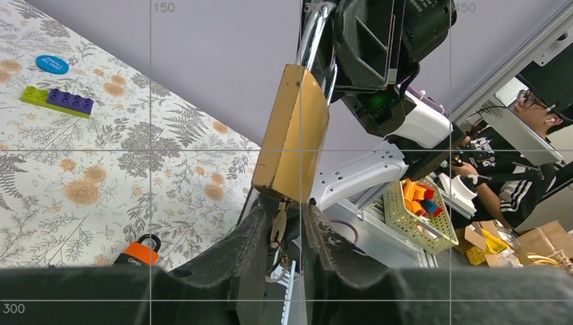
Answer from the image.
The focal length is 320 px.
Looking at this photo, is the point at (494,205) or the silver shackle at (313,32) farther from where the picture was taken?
point at (494,205)

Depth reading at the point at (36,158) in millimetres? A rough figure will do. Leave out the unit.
468

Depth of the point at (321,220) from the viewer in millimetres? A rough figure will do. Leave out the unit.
117

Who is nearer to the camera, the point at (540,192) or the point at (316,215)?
point at (316,215)

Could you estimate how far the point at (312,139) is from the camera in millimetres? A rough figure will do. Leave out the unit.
146

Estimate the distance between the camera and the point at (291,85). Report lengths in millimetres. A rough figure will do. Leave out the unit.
126

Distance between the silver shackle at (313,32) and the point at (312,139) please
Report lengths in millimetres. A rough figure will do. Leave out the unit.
49

